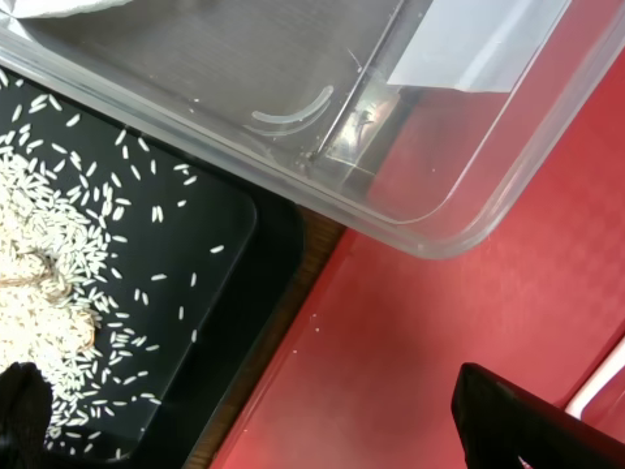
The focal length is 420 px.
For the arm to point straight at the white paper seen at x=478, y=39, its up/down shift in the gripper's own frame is 7 cm up.
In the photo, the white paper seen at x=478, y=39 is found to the right of the gripper.
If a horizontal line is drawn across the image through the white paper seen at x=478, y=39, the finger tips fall below it.
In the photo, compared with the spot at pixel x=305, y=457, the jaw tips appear higher.
